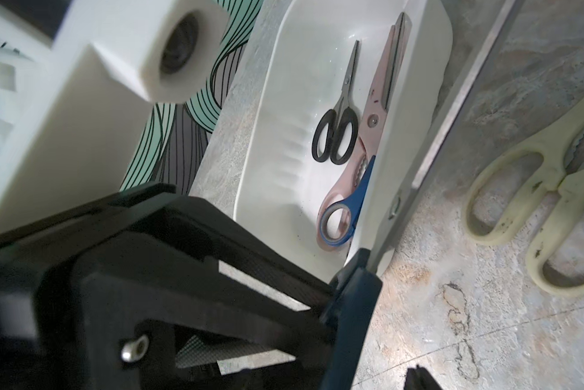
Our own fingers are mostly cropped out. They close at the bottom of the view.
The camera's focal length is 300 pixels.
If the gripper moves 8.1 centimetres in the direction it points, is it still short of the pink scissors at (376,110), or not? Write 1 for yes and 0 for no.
1
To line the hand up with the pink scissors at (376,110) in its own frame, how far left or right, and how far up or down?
3.9 centimetres right; 4.7 centimetres up
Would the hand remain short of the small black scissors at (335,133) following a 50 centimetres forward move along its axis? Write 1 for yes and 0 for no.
0
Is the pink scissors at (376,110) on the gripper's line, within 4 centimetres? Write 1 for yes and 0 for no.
0
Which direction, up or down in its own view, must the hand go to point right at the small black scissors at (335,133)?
up
